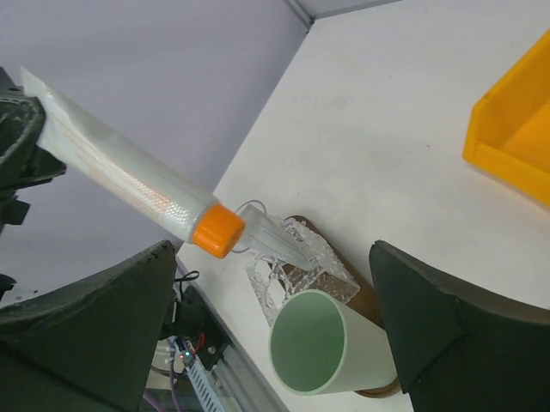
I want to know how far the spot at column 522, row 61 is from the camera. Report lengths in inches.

13.4 in.

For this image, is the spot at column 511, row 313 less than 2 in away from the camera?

No.

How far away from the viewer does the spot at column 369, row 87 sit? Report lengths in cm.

60.4 cm.

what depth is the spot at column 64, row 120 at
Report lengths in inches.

7.8 in.

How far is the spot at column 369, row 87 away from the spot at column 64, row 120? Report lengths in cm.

53.0 cm.

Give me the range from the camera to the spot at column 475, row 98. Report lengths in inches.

17.5 in.

